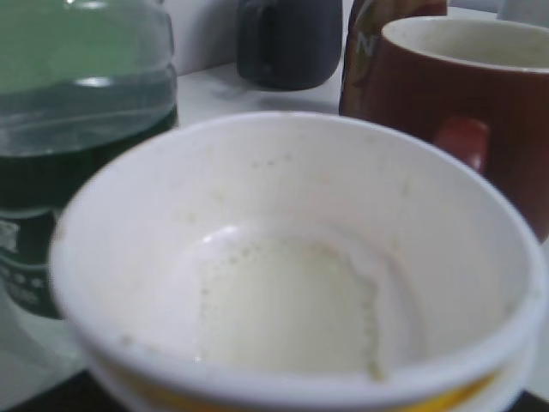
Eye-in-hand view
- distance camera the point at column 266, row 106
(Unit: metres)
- Somewhere near 0.319 metres.
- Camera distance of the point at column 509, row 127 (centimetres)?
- 13.3 centimetres or so.
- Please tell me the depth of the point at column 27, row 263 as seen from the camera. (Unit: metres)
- The camera is 0.106 metres from the point at column 27, row 263.
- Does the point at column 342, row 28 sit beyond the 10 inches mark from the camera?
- yes
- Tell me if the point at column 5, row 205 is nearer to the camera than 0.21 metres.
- yes
